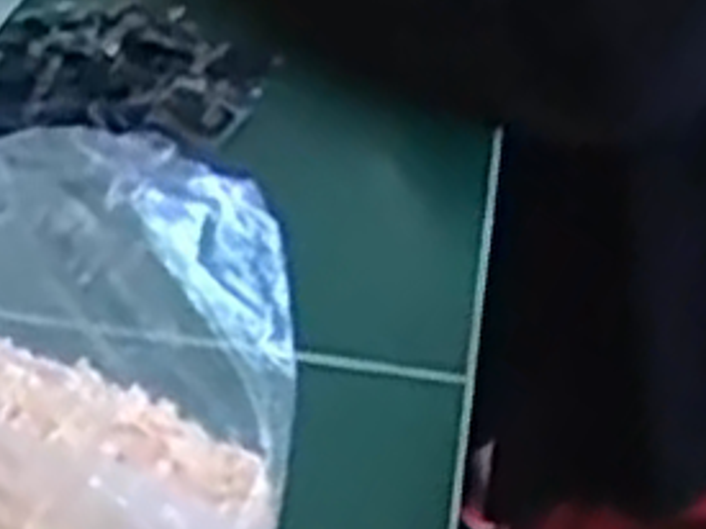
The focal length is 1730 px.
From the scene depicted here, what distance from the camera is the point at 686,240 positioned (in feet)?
3.618

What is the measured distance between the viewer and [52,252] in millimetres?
666

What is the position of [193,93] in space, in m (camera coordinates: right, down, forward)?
(-0.085, -0.091, 0.927)

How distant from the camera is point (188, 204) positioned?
0.662 m

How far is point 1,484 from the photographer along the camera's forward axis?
590mm

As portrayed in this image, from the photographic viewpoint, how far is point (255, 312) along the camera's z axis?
658 mm

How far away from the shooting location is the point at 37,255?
0.670 m

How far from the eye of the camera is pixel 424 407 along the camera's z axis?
729 mm

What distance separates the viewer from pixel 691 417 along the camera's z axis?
46.50 inches

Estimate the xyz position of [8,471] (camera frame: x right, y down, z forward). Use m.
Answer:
(-0.119, 0.071, 0.592)

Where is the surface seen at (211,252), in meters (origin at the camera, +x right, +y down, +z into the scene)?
(-0.054, -0.004, 0.660)

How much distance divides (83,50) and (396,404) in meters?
0.340

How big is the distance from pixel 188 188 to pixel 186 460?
0.115 meters

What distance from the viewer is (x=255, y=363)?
25.50 inches
